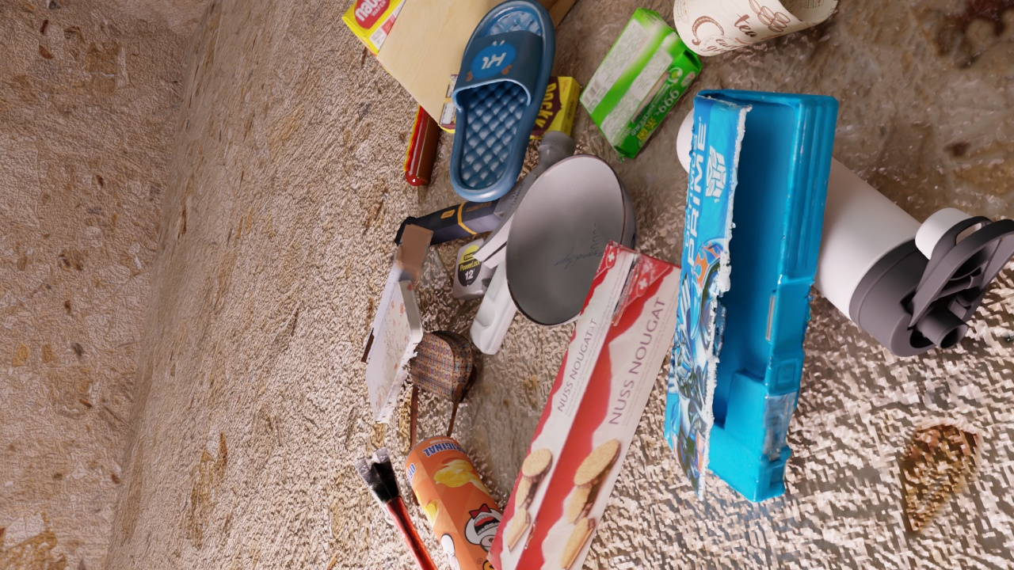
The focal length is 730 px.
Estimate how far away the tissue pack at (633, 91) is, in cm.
64.6
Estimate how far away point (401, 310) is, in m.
0.793
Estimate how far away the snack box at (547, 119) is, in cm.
76.4
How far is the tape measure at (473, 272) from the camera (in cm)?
80.6
